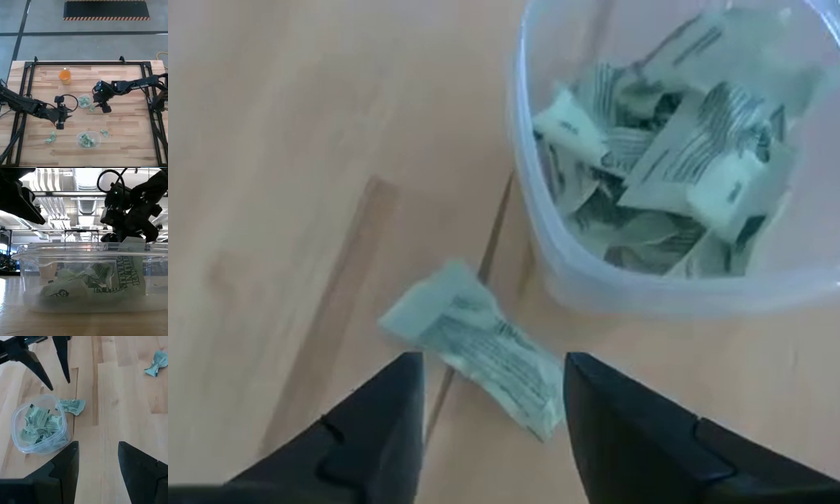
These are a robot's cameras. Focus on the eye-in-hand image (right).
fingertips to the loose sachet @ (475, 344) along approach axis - 4 cm
